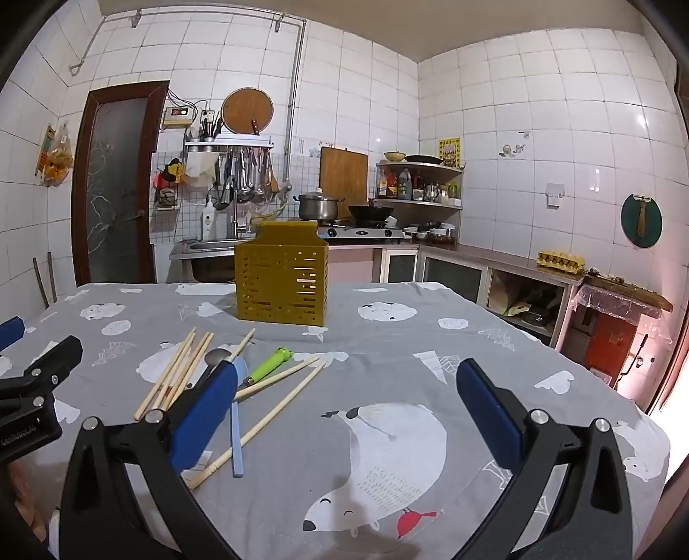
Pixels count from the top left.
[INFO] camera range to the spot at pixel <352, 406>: 24.3 centimeters
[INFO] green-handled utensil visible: Y
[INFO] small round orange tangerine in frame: N
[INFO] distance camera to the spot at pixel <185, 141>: 125.4 centimeters
